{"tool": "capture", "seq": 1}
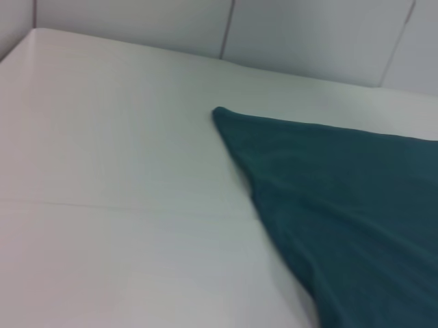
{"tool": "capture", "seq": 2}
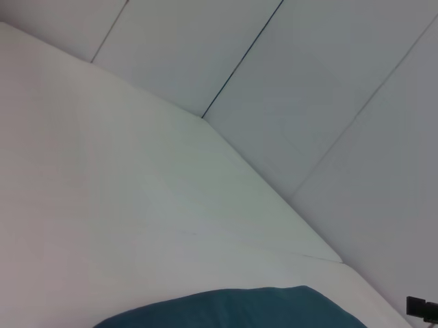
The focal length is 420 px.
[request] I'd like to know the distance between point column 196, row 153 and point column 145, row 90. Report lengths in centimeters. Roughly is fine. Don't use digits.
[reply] thirty centimetres
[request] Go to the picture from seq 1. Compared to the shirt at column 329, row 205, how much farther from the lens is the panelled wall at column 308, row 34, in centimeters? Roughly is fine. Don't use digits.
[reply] forty-six centimetres
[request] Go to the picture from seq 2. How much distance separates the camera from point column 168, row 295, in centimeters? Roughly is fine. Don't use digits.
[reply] thirty-seven centimetres
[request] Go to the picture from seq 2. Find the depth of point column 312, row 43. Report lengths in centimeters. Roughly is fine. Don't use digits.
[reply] one hundred six centimetres
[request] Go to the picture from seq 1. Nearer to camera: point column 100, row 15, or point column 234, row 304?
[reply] point column 234, row 304
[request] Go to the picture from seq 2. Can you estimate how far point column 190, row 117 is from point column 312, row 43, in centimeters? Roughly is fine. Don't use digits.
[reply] thirty-seven centimetres
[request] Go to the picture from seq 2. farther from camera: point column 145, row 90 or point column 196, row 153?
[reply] point column 145, row 90
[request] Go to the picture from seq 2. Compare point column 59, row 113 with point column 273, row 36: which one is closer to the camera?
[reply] point column 59, row 113
